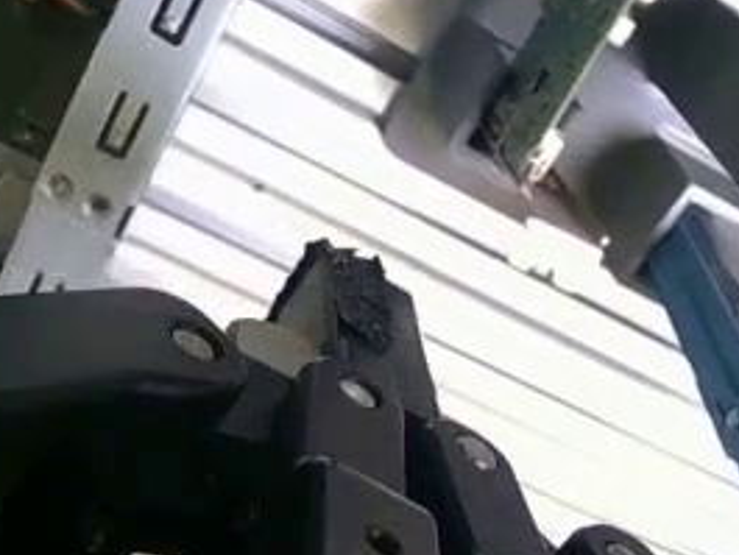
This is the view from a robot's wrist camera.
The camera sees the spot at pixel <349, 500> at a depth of 9.3 cm.
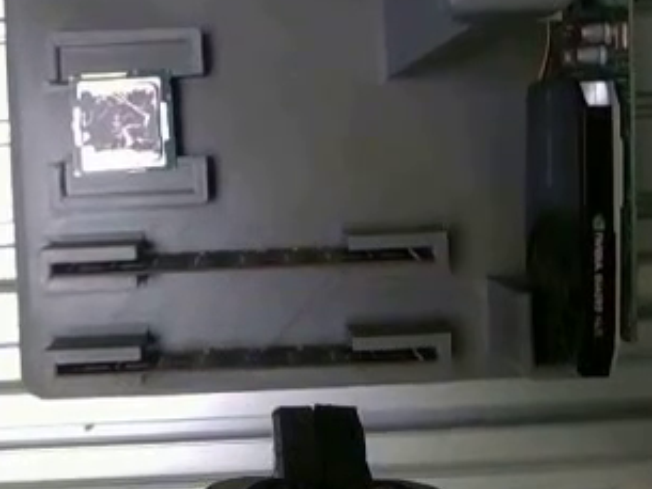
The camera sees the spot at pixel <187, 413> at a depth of 33.0 cm.
